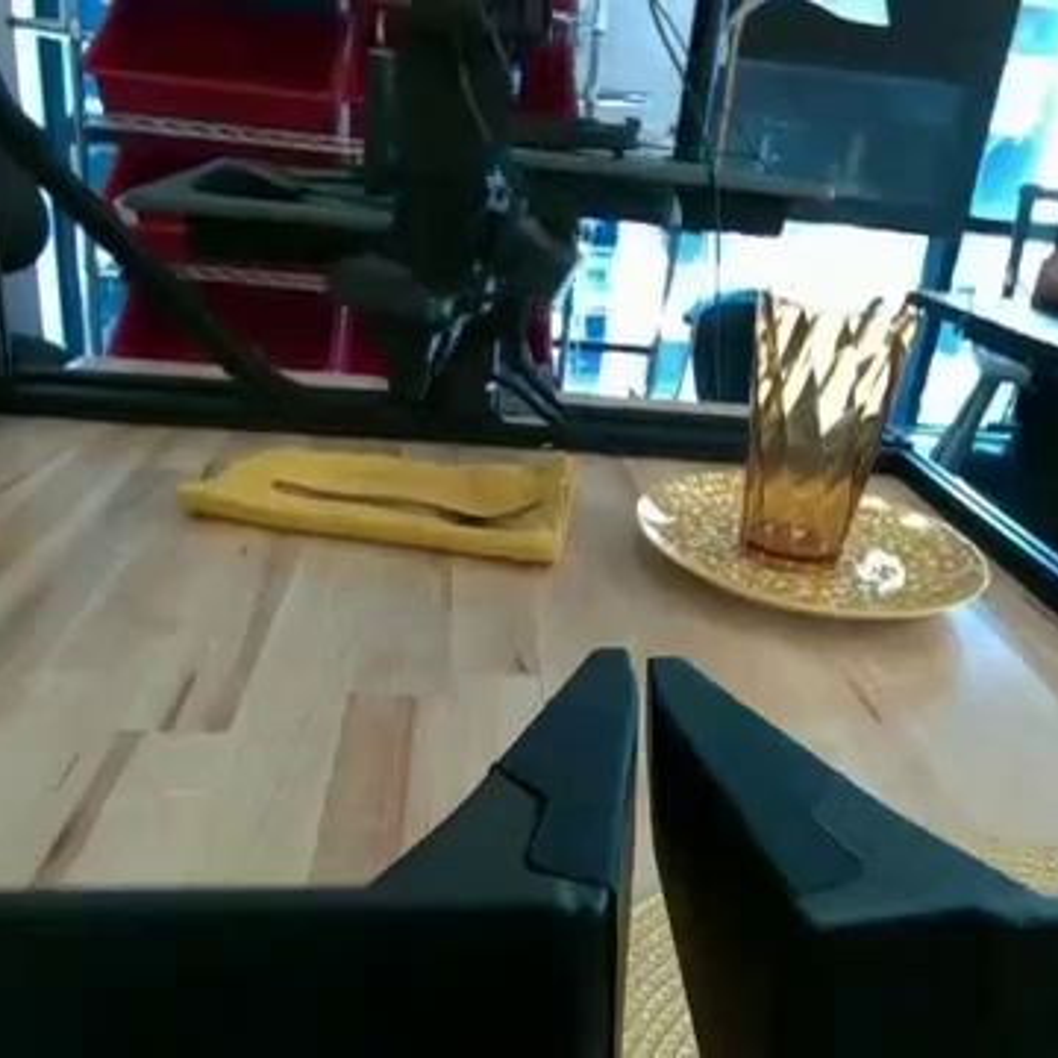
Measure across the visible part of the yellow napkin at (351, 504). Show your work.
True size ≈ 23.4 cm
Opposite edges: (183, 501), (568, 510)
Size in the image = √((568 - 183)² + (510 - 501)²) = 385 px
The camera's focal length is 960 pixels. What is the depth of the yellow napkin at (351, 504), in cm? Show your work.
Distance = focal length · true size / size in the image = 960 · 23.4 / 385 = 58.3 cm
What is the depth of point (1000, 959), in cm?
3.8
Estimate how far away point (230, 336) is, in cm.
71.0
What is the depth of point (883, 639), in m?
0.514
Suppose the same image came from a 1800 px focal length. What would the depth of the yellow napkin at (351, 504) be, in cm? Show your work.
Distance = focal length · true size / size in the image = 1800 · 23.4 / 385 = 109.4 cm
